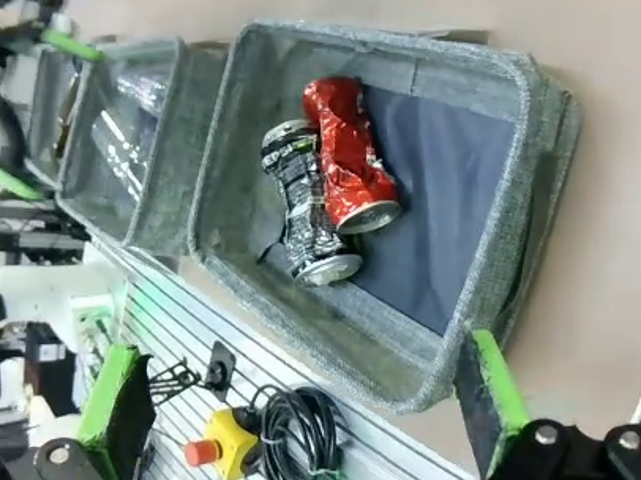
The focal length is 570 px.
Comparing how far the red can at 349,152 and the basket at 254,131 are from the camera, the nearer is the red can.
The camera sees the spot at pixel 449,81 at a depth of 15.8in.
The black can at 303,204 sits 18.6in from the camera.
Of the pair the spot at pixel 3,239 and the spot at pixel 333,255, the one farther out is the spot at pixel 3,239.
